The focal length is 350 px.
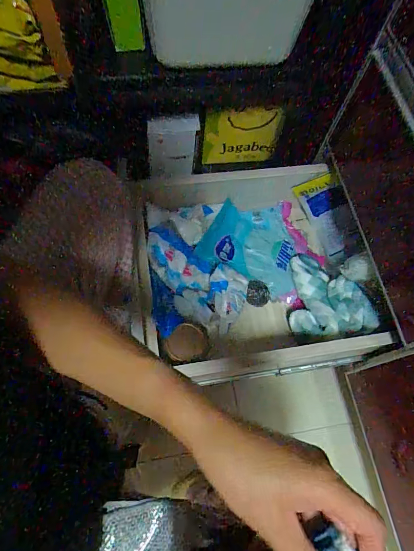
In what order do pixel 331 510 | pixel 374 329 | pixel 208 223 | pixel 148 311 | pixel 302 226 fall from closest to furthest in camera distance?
pixel 331 510 < pixel 148 311 < pixel 374 329 < pixel 208 223 < pixel 302 226

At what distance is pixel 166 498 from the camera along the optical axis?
35.5cm

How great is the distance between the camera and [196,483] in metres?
0.362

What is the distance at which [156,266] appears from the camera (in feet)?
2.115

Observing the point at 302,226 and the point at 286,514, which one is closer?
the point at 286,514

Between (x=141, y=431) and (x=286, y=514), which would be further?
(x=141, y=431)

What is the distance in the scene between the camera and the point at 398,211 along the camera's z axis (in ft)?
2.452

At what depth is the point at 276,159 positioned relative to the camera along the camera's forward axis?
34.12 inches

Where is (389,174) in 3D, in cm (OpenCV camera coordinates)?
(37.0, -20.5, 71.5)

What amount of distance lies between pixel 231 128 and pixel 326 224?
0.301 m

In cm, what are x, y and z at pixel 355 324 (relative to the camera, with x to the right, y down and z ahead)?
(27.4, 9.0, 65.4)

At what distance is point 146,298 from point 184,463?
0.255 metres

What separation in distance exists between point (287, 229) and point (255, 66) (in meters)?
0.354

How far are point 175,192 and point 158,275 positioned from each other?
0.194 meters

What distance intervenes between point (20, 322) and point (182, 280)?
39.9cm

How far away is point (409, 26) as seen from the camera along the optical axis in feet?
1.645

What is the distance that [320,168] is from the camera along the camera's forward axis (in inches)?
28.34

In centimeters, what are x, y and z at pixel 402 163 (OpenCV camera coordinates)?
(38.4, -22.1, 69.4)

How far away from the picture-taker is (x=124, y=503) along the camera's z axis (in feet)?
1.134

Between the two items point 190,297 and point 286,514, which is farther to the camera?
point 190,297

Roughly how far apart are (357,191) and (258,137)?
0.811ft

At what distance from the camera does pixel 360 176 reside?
28.94 inches

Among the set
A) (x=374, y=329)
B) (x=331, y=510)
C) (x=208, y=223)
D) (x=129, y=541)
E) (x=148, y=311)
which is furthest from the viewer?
(x=208, y=223)
